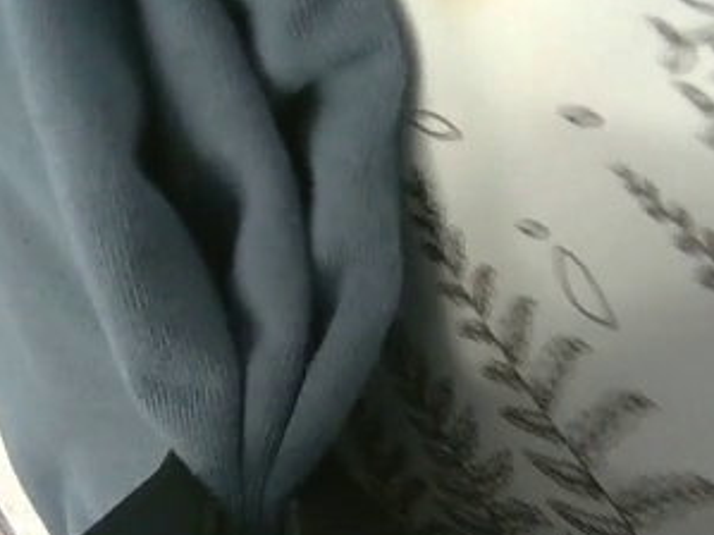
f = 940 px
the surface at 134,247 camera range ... 10.5 centimetres
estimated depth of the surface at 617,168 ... 8.1 centimetres
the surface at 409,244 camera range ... 11.0 centimetres
